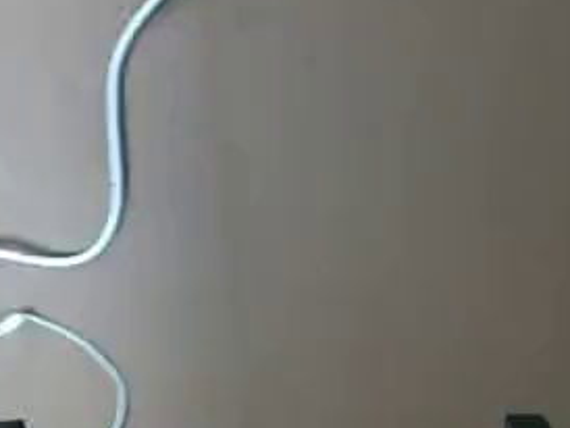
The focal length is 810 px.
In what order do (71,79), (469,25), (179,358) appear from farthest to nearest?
(179,358) → (71,79) → (469,25)

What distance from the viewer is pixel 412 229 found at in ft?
2.076

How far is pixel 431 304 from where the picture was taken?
2.116ft

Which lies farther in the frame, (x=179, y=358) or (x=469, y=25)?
(x=179, y=358)

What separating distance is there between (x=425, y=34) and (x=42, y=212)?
33.5cm

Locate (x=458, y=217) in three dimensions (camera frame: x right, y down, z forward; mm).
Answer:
(136, 2, 627)

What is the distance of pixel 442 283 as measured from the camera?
640 millimetres

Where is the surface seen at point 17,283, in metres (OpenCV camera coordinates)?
(-0.218, 0.056, 0.675)

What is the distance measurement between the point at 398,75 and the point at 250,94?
115 millimetres

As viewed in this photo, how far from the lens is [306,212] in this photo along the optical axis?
2.094ft

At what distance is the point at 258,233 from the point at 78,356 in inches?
7.29

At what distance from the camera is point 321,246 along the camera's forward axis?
2.110 ft

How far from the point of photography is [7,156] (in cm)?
65.1

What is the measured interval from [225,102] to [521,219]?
0.810ft

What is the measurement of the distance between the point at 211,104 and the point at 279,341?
199 millimetres

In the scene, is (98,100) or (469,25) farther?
(98,100)

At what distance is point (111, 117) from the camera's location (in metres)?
0.632

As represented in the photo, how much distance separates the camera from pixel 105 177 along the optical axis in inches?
25.48

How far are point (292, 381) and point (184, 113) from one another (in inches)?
9.24

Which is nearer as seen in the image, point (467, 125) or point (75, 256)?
point (467, 125)

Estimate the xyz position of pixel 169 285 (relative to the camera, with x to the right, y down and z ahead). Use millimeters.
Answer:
(-93, 57, 663)

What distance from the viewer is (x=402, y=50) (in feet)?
1.975

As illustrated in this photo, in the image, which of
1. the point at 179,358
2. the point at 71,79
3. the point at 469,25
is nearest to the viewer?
the point at 469,25
